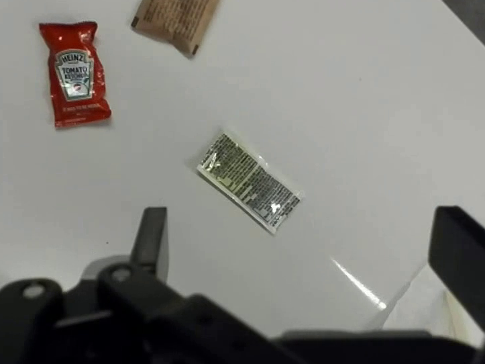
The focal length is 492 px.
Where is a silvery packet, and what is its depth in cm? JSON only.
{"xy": [251, 183], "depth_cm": 36.4}
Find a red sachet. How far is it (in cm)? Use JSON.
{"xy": [75, 75], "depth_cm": 33.4}
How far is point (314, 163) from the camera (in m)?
0.366
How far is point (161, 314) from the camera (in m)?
0.093
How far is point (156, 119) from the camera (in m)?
0.352
